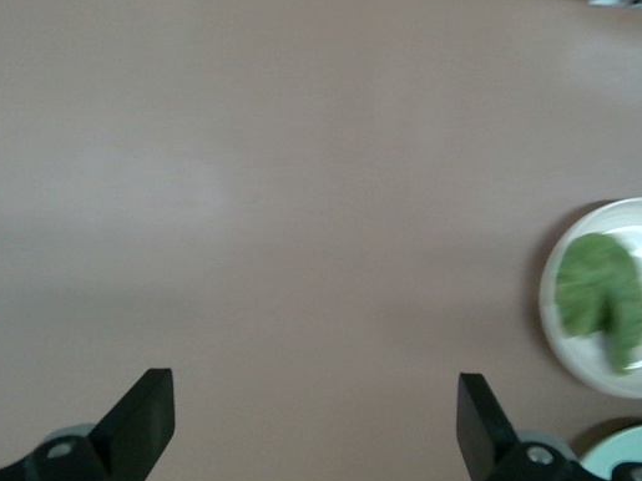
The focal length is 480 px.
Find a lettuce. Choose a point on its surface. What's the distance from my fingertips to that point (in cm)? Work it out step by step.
Where the fingertips would meet: at (316, 396), depth: about 16.4 cm
Lettuce: at (601, 297), depth: about 47.5 cm
Forward = object depth - fingertip depth = 47.5 - 16.4 = 31.1 cm
Right of the fingertips: about 26.2 cm
Down from the fingertips: about 2.1 cm
Straight-line distance = sqrt(forward^2 + right^2 + down^2) = sqrt(31.1^2 + 26.2^2 + 2.1^2) = 40.7 cm
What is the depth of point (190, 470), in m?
0.500
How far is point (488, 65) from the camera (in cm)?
50.2
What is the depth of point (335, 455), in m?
0.499
